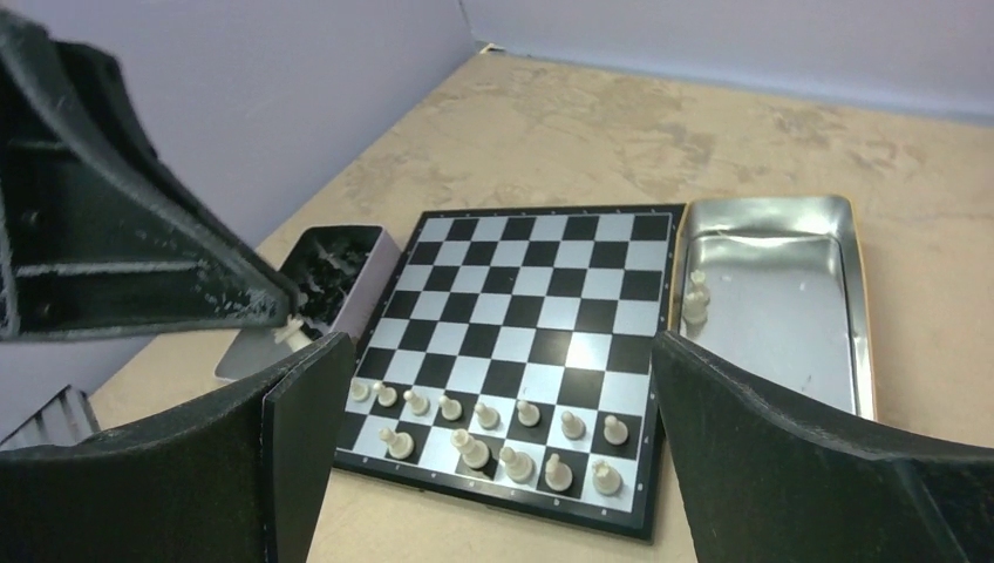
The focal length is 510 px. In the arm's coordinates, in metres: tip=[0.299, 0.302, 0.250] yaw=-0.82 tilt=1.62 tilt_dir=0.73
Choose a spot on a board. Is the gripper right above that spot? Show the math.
Board: at (523, 310)
Where the gripper would land: (623, 542)
Offset right in the image ~ -0.055 m
Offset up in the image ~ 0.188 m
Image right, in the arm's axes = (cos(yaw), sin(yaw)) = (cos(-0.82), sin(-0.82)) = (0.682, -0.731)
Image up, in the arm's axes = (-sin(yaw), cos(yaw)) = (0.731, 0.682)
Move = offset right * image right + offset up * image up = -0.055 * (0.682, -0.731) + 0.188 * (0.731, 0.682) = (0.100, 0.168) m
Target = tip + move = (0.299, 0.302) + (0.100, 0.168) = (0.399, 0.470) m
Distance to move = sqrt(0.100**2 + 0.168**2) = 0.196 m
Lined up (within 0.02 m)? 0.196 >= 0.02, so no
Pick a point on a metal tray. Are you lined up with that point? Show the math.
Metal tray: at (771, 246)
Where the gripper would land: (623, 542)
Offset right in the image ~ 0.152 m
Offset up in the image ~ 0.211 m
Image right, in the arm's axes = (cos(yaw), sin(yaw)) = (cos(-0.82), sin(-0.82)) = (0.682, -0.731)
Image up, in the arm's axes = (-sin(yaw), cos(yaw)) = (0.731, 0.682)
Move = offset right * image right + offset up * image up = 0.152 * (0.682, -0.731) + 0.211 * (0.731, 0.682) = (0.258, 0.033) m
Target = tip + move = (0.299, 0.302) + (0.258, 0.033) = (0.557, 0.335) m
Distance to move = sqrt(0.258**2 + 0.033**2) = 0.260 m
Lined up (within 0.02 m)? 0.260 >= 0.02, so no
